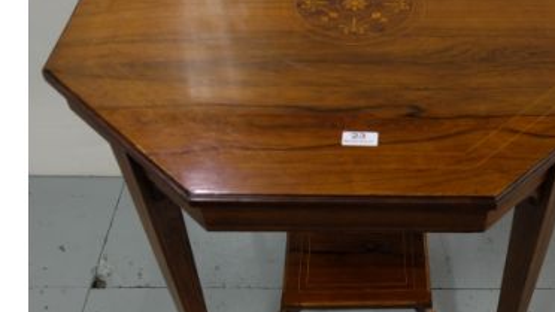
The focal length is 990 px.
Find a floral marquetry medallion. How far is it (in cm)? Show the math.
Location: (355, 5)
Endpoints: (296, 5), (415, 6)
Size in pixels = √((415 - 296)² + (6 - 5)²) = 119 px
Real size ≈ 16.1 cm
Distance from the camera = focal length × real size / size in pixels = 990 × 16.1 / 119 = 133.9 cm
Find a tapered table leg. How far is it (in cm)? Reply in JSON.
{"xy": [176, 267], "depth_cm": 138.5}
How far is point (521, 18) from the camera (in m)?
1.316
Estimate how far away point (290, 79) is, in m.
1.231
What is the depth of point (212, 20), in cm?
130.5
